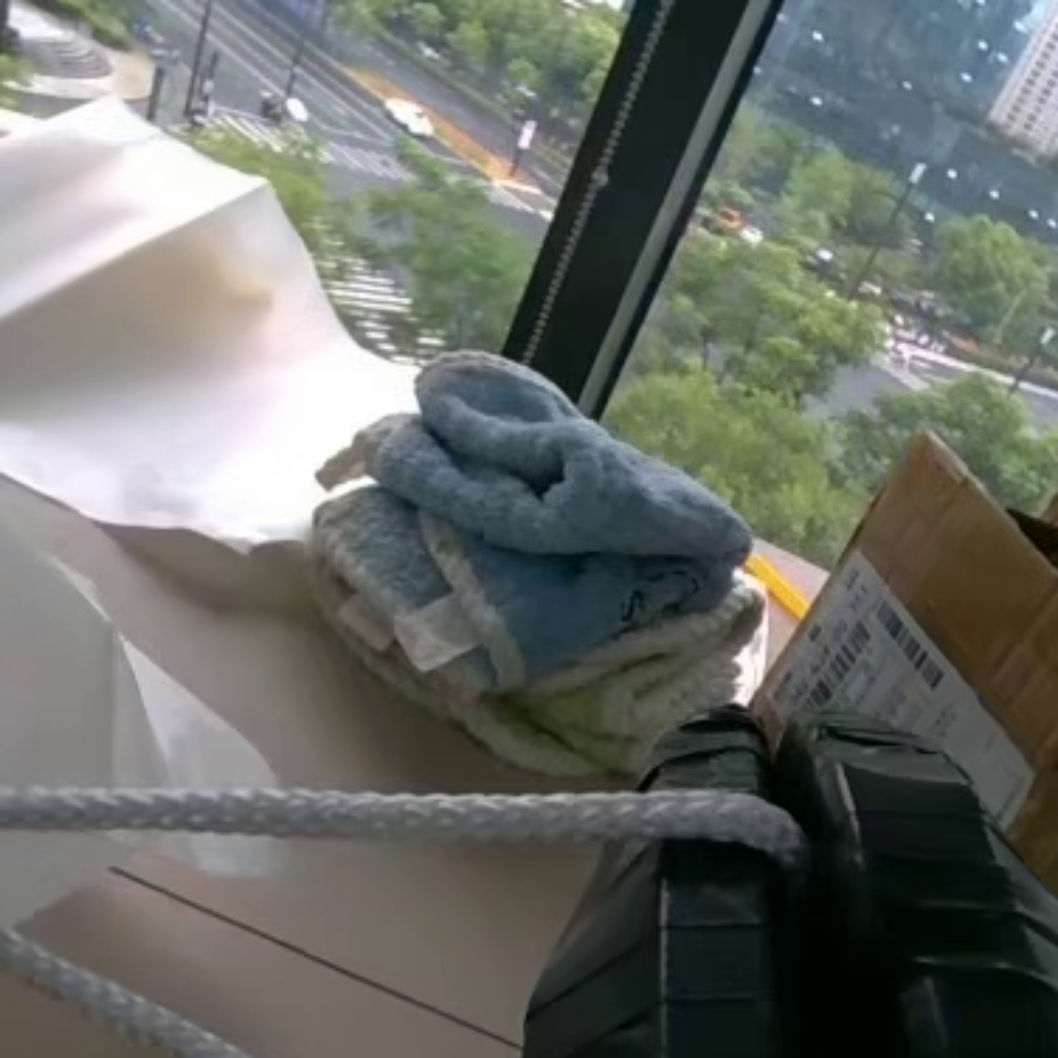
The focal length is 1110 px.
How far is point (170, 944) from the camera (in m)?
0.224
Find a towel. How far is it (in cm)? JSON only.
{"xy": [516, 541], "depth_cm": 32.4}
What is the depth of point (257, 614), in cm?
33.7
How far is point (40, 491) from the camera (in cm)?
34.7
